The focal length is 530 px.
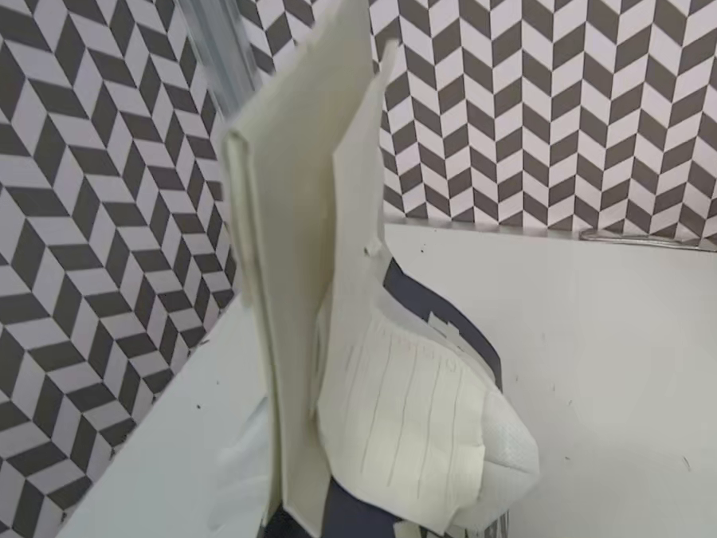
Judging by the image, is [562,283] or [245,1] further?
[245,1]

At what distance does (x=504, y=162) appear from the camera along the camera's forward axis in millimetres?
505

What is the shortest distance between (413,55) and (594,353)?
0.282 m

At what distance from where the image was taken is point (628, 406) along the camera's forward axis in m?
0.336

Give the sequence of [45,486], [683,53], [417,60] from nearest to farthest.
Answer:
[683,53] → [45,486] → [417,60]

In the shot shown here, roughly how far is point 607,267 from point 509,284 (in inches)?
3.64

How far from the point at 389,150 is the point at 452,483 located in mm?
397

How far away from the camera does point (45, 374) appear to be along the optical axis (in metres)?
0.420

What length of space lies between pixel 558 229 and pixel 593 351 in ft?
0.565

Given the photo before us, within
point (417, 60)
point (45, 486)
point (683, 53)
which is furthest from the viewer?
point (417, 60)

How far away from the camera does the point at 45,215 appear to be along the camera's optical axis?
16.36 inches

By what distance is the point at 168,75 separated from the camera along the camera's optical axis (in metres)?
0.494

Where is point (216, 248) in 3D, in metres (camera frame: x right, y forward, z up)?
(-0.126, 0.566, 0.014)

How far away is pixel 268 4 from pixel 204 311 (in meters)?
0.262

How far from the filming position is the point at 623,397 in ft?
1.124

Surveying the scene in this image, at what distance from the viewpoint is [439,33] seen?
45.9cm

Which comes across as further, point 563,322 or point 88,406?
point 88,406

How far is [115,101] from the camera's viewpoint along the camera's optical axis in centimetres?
45.3

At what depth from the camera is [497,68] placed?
45.5 centimetres

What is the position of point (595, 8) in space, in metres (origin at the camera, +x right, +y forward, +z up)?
(0.183, 0.396, 0.187)

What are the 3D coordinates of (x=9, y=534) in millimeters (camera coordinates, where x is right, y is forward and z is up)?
(-219, 402, -165)

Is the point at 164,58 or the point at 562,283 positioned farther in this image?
the point at 164,58

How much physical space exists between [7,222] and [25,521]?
7.26 inches
